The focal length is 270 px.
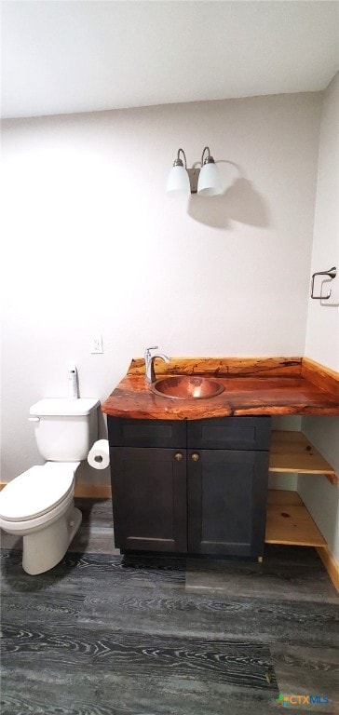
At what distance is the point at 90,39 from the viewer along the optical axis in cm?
110

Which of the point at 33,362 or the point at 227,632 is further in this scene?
the point at 33,362

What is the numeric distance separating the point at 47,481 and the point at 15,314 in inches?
40.6

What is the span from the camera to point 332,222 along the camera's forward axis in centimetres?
130

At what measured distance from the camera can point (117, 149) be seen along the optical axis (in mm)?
1518

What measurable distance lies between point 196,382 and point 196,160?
122 cm

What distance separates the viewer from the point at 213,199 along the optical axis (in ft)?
4.95

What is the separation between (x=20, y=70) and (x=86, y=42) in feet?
1.17

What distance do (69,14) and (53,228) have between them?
0.85 metres

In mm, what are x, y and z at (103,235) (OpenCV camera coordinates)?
(-383, -715, 1599)

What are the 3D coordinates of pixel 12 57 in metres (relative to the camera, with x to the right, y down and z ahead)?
(-0.67, -1.29, 1.17)

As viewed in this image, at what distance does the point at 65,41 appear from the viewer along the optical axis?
1109 mm

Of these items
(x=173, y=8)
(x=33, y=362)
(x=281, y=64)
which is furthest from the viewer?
(x=33, y=362)

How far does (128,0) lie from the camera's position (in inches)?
37.9

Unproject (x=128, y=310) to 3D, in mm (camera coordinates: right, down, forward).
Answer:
(-252, -286, 1662)

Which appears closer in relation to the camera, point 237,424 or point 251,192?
point 237,424

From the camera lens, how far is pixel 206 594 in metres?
1.25

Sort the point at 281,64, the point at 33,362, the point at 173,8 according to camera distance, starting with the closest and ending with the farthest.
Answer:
the point at 173,8, the point at 281,64, the point at 33,362

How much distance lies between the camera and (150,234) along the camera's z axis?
62.0 inches

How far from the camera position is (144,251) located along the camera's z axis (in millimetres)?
1595

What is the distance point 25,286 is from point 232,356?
1351mm

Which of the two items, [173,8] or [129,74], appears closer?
[173,8]

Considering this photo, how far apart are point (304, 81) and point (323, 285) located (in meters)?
0.98
